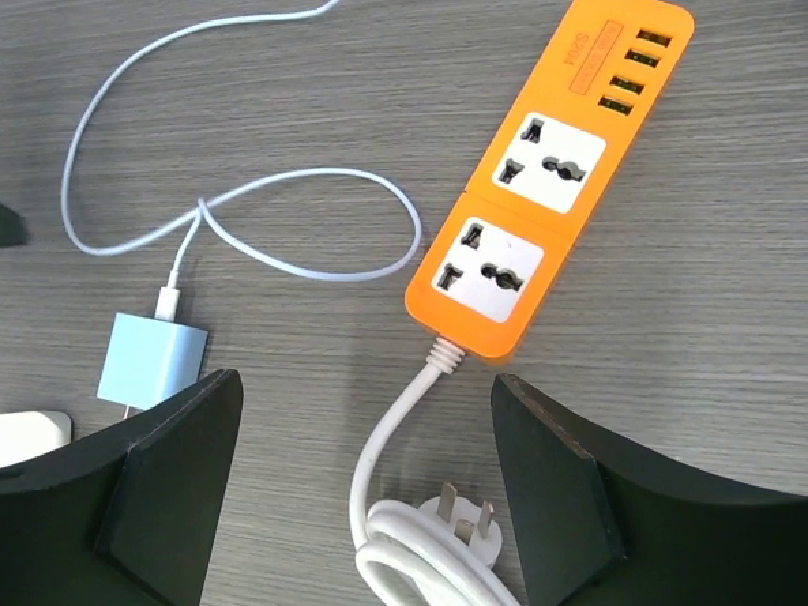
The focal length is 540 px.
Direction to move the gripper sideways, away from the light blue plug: right.
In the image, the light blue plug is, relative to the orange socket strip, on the left.
